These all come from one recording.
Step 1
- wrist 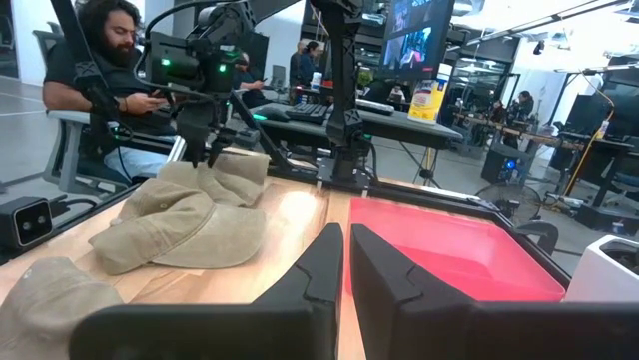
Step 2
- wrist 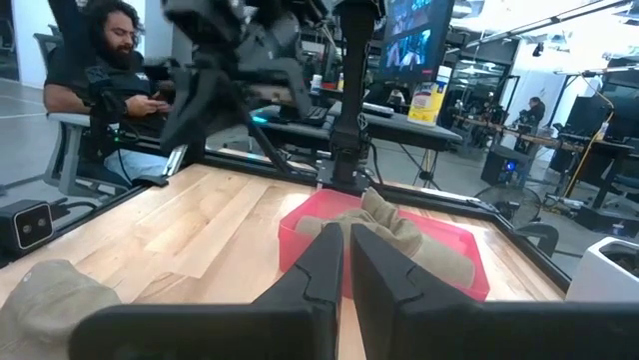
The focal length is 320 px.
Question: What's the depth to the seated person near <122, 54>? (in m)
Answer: 1.58 m.

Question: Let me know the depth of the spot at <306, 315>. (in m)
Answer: 0.03 m.

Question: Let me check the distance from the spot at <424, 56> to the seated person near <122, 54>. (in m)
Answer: 1.43 m.

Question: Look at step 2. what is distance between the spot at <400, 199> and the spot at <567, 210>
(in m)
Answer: 3.97 m.

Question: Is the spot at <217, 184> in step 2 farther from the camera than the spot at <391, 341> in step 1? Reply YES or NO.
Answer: YES.

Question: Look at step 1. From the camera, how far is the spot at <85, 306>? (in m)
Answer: 0.28 m.

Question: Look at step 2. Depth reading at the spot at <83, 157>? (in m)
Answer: 1.43 m.

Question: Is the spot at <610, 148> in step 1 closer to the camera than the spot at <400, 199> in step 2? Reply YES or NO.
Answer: NO.

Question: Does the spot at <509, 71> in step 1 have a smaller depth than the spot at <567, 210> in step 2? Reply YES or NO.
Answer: NO.

